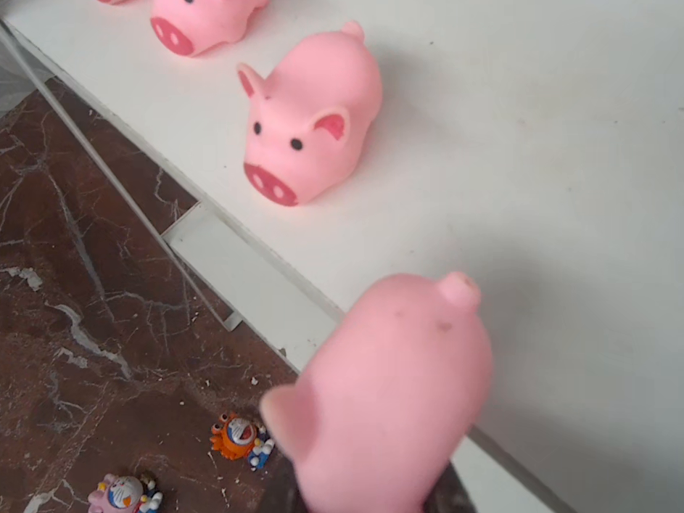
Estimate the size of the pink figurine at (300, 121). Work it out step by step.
Real span ≈ 3.8 cm
Edge pixels: (246, 144), (381, 89)
Span in the image = √((381 − 246)² + (144 − 89)²) = 146 px
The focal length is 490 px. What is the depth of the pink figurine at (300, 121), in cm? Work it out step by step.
Depth = focal length × real span ÷ span in the image = 490 × 3.8 ÷ 146 = 12.8 cm
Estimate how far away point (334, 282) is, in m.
0.123
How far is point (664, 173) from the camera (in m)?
0.134
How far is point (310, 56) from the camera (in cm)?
12.9
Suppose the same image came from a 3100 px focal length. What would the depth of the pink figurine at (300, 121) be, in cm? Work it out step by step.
Depth = focal length × real span ÷ span in the image = 3100 × 3.8 ÷ 146 = 80.7 cm
